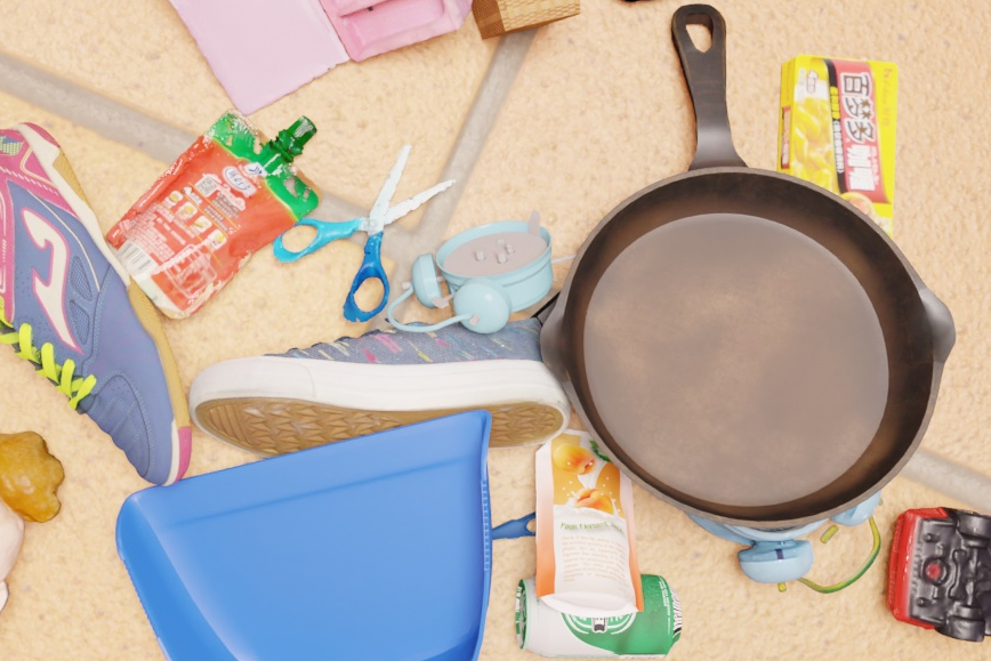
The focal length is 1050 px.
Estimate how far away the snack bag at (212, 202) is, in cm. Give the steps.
Opposite edges: (134, 279), (313, 123)
Actual size ≈ 15.3 cm
Apparent size = sqrt((313 - 134)^2 + (279 - 123)^2) = 237 px
Distance from the camera = focal length * actual size / apparent size = 1050 * 15.3 / 237 = 67.8 cm
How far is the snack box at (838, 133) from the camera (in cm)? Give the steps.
Opposite edges: (886, 62), (887, 233)
Actual size ≈ 11.8 cm
Apparent size = sqrt((887 - 886)^2 + (233 - 62)^2) = 171 px
Distance from the camera = focal length * actual size / apparent size = 1050 * 11.8 / 171 = 72.5 cm
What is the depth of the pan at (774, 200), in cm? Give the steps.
Opposite edges: (671, 18), (942, 372)
Actual size ≈ 28.6 cm
Apparent size = sqrt((942 - 671)^2 + (372 - 18)^2) = 446 px
Distance from the camera = focal length * actual size / apparent size = 1050 * 28.6 / 446 = 67.3 cm
